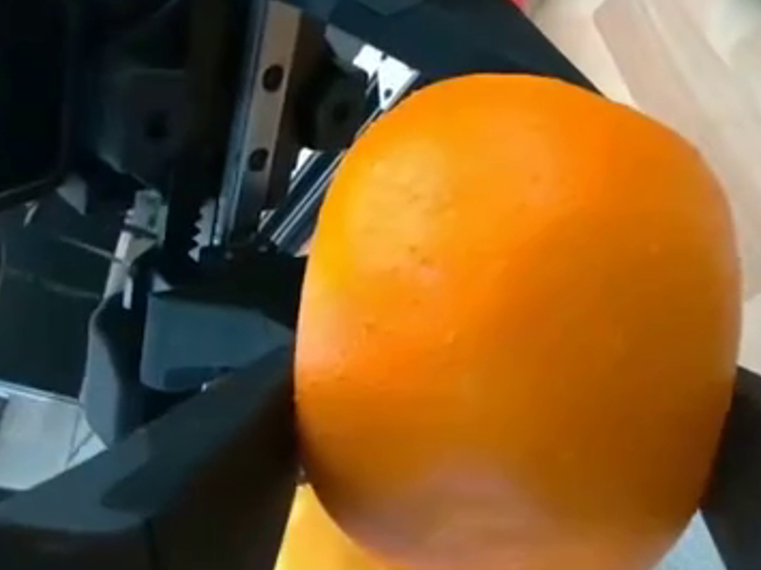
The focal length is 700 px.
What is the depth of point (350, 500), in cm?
9.2
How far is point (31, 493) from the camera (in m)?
0.062
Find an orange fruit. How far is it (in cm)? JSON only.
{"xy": [515, 363], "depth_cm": 8.1}
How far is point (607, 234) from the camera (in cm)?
8.2
